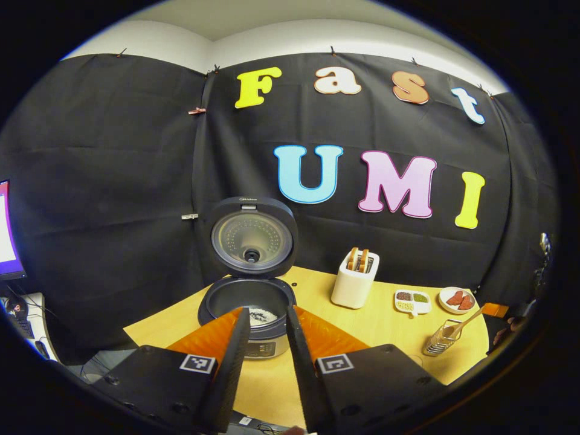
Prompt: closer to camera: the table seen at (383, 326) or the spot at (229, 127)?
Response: the table seen at (383, 326)

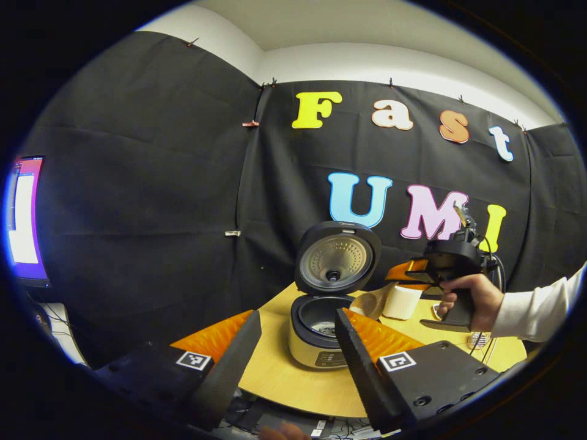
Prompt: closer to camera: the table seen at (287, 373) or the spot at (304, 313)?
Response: the table seen at (287, 373)

